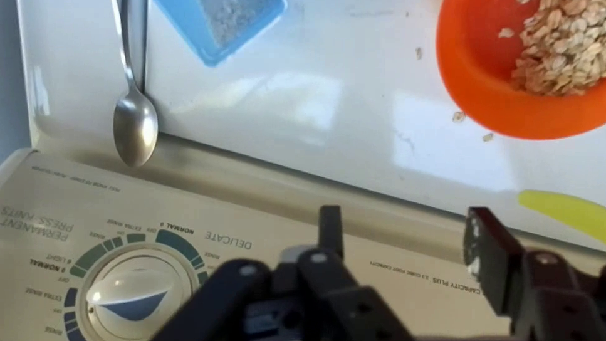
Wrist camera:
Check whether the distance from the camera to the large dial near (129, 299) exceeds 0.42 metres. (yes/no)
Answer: no
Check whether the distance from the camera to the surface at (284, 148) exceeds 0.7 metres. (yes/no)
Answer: no
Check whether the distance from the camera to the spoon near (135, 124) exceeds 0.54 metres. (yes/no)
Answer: no
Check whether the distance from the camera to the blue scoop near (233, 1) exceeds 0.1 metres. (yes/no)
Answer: yes
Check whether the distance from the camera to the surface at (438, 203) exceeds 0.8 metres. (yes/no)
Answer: no
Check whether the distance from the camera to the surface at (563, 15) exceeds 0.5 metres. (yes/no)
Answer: no
